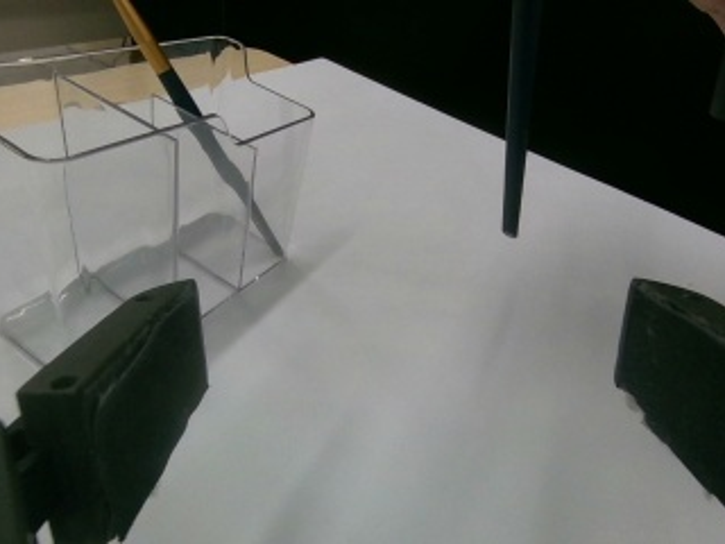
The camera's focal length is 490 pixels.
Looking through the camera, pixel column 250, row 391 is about 20 cm away.
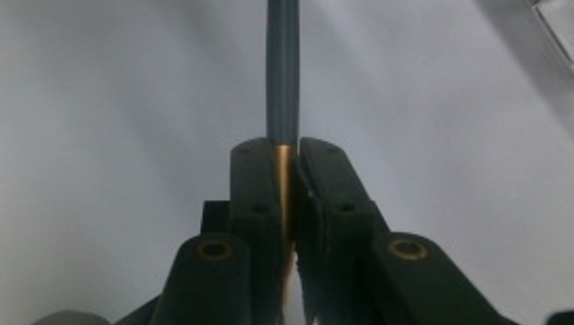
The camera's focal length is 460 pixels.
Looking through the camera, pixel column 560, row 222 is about 20 cm away.
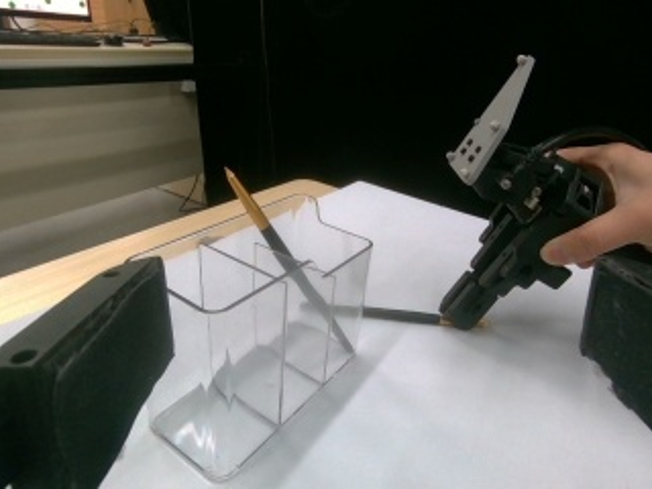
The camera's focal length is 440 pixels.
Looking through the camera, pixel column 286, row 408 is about 24 cm away.
